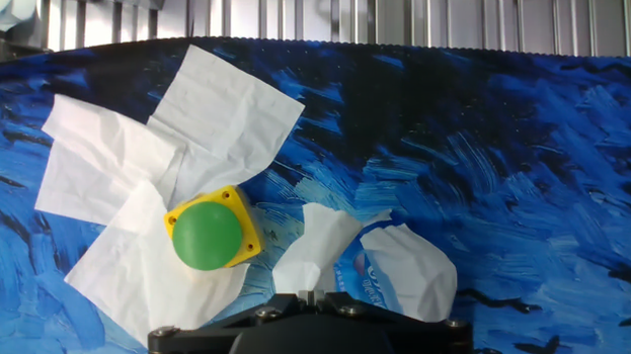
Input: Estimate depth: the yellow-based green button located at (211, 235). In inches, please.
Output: 15.5 inches.
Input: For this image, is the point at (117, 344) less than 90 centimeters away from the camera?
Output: Yes.
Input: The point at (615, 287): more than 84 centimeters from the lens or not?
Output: No.
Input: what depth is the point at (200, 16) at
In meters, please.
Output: 0.497 meters.
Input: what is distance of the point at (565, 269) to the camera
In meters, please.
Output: 0.471 meters.
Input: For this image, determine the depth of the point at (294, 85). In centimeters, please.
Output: 48.9 centimeters.
